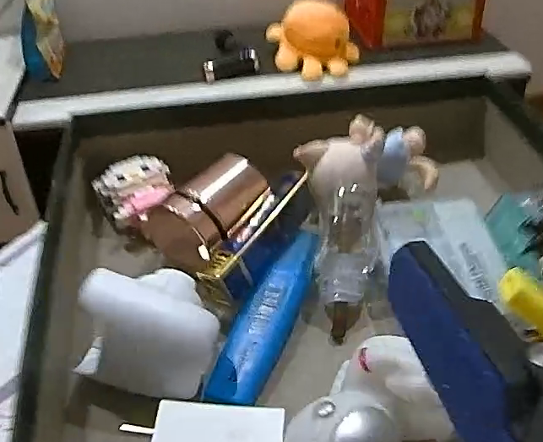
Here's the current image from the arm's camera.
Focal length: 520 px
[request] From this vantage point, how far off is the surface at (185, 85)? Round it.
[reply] Approx. 40 inches
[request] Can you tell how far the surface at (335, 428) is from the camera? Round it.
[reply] Approx. 7 inches
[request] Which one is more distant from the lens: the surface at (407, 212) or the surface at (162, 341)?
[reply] The surface at (407, 212)
